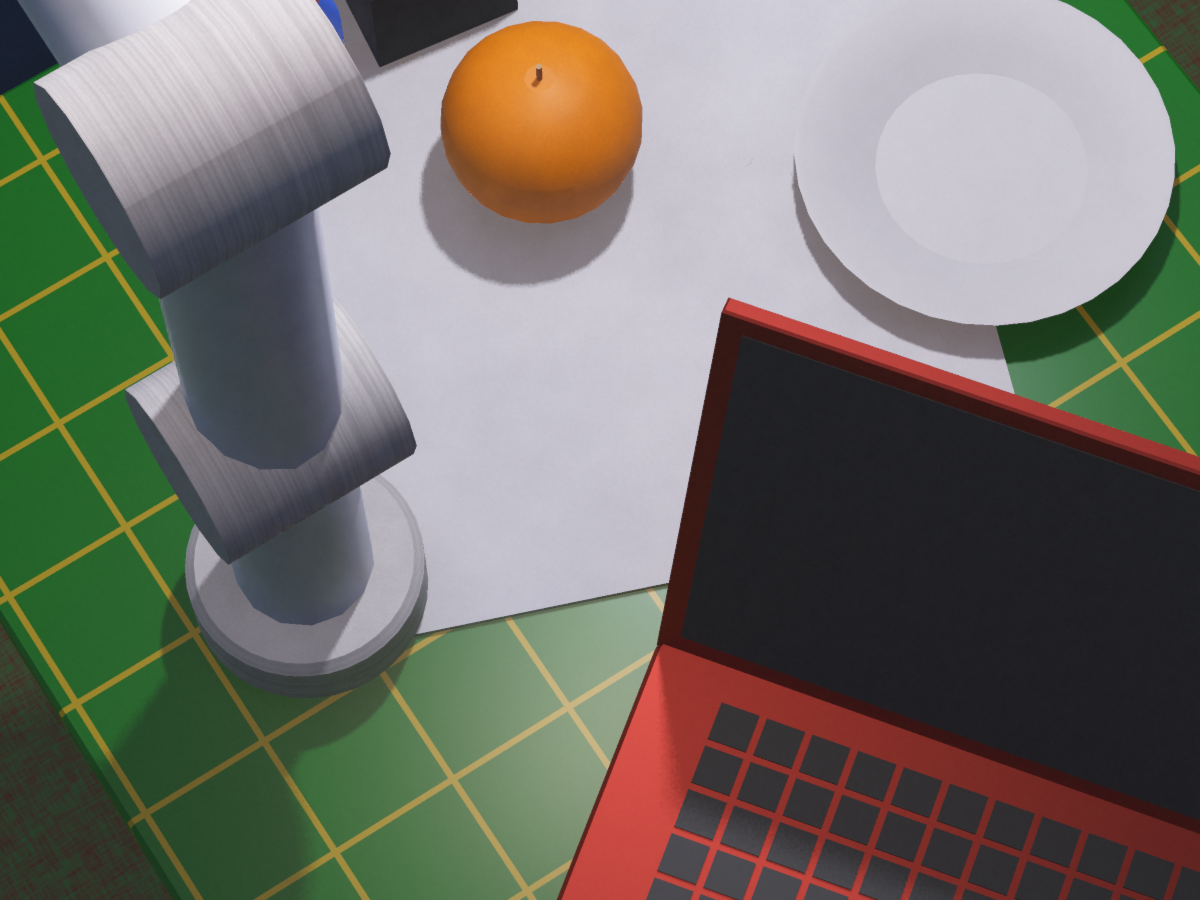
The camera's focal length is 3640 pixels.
**What distance separates the plate at [984, 157] from the camera?**
5.0 feet.

**Which sits in front relative to the camera, the spot at pixel [345, 384] or the spot at pixel [1165, 211]?**
The spot at pixel [345, 384].

**Check whether the distance from the camera to the spot at pixel [166, 547] is below 7 feet. True or false?**
True.

**I need to know if the spot at pixel [923, 896] is closer than 10 feet to the camera. True or false?**
True.

**How far from the camera would you say the spot at pixel [1042, 614] is?**
4.4 feet.

